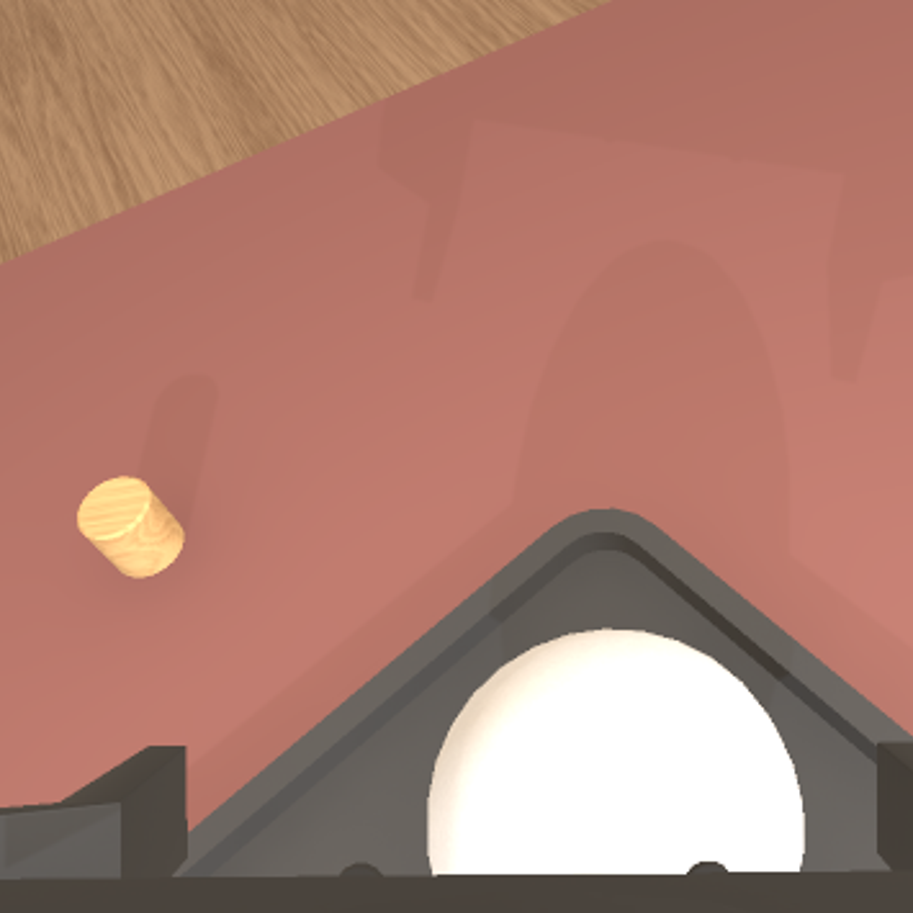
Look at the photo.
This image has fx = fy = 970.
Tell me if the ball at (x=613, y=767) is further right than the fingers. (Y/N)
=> Y
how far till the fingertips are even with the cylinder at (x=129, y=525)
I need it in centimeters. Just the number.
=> 10.3
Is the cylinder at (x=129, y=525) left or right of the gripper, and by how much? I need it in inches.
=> left 4.1
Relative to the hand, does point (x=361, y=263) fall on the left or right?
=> left
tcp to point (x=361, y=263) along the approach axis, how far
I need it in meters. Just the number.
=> 0.182
